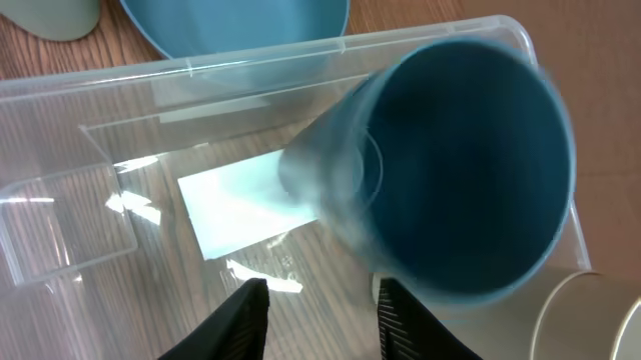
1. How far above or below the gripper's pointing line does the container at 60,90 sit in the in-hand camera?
5.0 centimeters up.
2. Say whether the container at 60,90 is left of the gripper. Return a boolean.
True
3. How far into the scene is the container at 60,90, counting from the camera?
12.8 centimeters.
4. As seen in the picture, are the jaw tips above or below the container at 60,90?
Below.
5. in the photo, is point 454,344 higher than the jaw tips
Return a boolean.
False.
